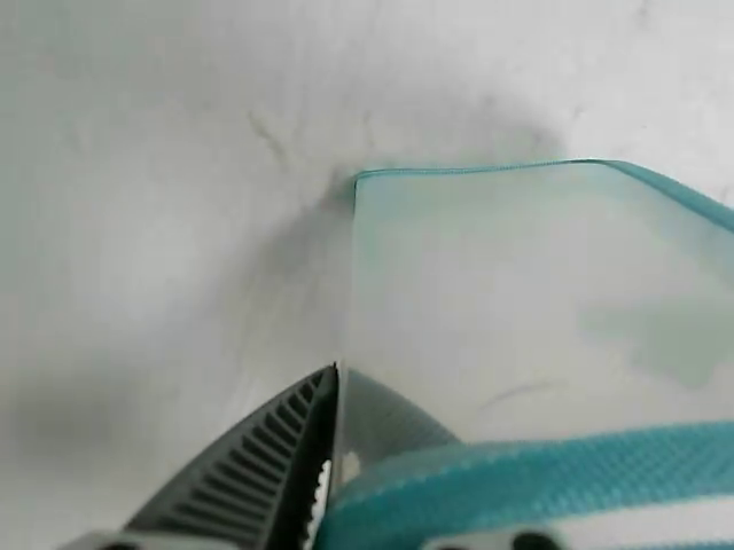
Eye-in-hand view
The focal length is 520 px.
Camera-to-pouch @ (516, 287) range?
267 mm

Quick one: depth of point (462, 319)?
268 mm

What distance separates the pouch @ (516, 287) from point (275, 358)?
129 mm

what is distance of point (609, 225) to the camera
265 mm

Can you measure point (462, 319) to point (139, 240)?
168 mm

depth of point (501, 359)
270 mm

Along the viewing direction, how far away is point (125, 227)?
258 mm

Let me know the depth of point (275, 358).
266 mm

